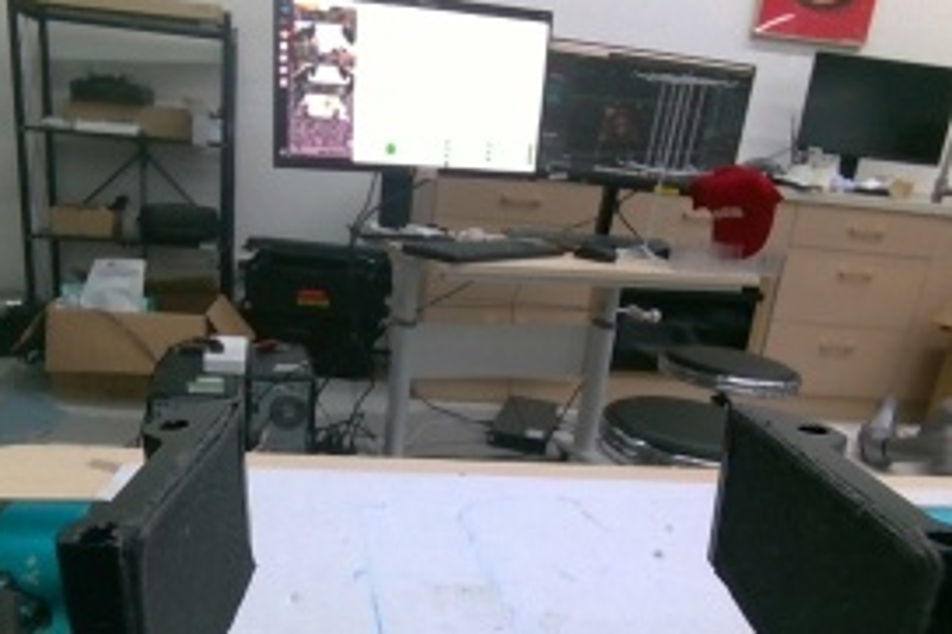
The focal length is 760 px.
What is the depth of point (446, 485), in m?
0.433
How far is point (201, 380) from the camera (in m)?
1.563
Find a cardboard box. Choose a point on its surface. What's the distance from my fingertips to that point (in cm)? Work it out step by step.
Where the fingertips would meet: pixel (474, 466), depth ≈ 11.4 cm
Cardboard box: pixel (103, 345), depth ≈ 237.8 cm
Forward = object depth − fingertip depth = 237.8 − 11.4 = 226.4 cm
Right of the fingertips ≈ -97.1 cm
Down from the fingertips ≈ -23.1 cm
Distance = √(forward² + right² + down²) = √(226.4² + (-97.1)² + (-23.1)²) = 247.4 cm
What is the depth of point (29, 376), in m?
2.635
